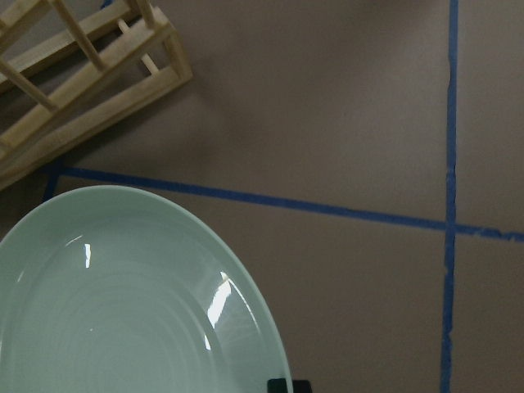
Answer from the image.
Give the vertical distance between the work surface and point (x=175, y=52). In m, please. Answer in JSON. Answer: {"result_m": 0.036}
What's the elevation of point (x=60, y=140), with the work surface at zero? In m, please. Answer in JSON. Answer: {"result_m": 0.015}
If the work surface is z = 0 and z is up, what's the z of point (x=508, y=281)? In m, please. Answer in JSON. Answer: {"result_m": 0.000}
